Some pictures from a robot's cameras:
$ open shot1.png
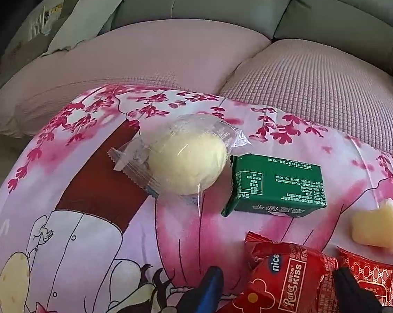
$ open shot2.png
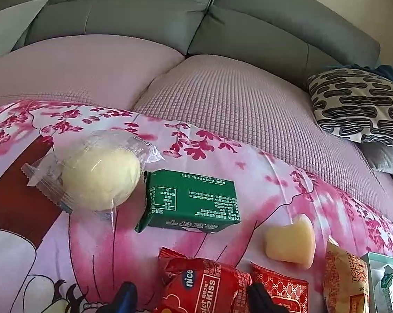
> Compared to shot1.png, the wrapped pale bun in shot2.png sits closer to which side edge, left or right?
left
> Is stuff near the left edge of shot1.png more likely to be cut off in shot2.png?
yes
